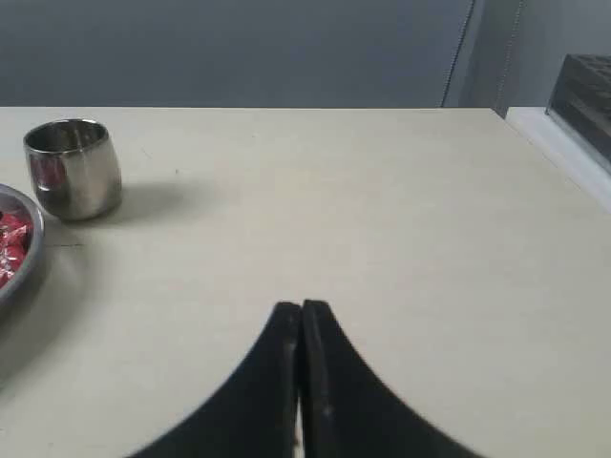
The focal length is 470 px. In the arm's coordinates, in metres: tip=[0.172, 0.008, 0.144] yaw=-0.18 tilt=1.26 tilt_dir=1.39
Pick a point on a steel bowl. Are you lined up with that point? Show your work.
Steel bowl: at (29, 259)
Spot straight below the gripper: below the image
Offset right in the image ≈ -0.186 m
Offset up in the image ≈ 0.164 m
Image right, in the arm's axes = (cos(yaw), sin(yaw)) = (cos(-0.18), sin(-0.18)) = (0.984, -0.179)
Image up, in the arm's axes = (-sin(yaw), cos(yaw)) = (0.179, 0.984)
Move = offset right × image right + offset up × image up = -0.186 × (0.984, -0.179) + 0.164 × (0.179, 0.984) = (-0.154, 0.195) m
Target = tip + move = (0.172, 0.008) + (-0.154, 0.195) = (0.018, 0.203) m
Length of the move = √((-0.154)² + 0.195²) = 0.248 m
Lined up (within 0.02 m)? 0.248 ≥ 0.02, so no
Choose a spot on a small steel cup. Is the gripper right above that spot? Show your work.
Small steel cup: at (73, 169)
Spot straight below the gripper: below the image
Offset right in the image ≈ -0.188 m
Offset up in the image ≈ 0.259 m
Image right, in the arm's axes = (cos(yaw), sin(yaw)) = (cos(-0.18), sin(-0.18)) = (0.984, -0.179)
Image up, in the arm's axes = (-sin(yaw), cos(yaw)) = (0.179, 0.984)
Move = offset right × image right + offset up × image up = -0.188 × (0.984, -0.179) + 0.259 × (0.179, 0.984) = (-0.139, 0.289) m
Target = tip + move = (0.172, 0.008) + (-0.139, 0.289) = (0.033, 0.297) m
Length of the move = √((-0.139)² + 0.289²) = 0.321 m
Lined up (within 0.02 m)? 0.321 ≥ 0.02, so no
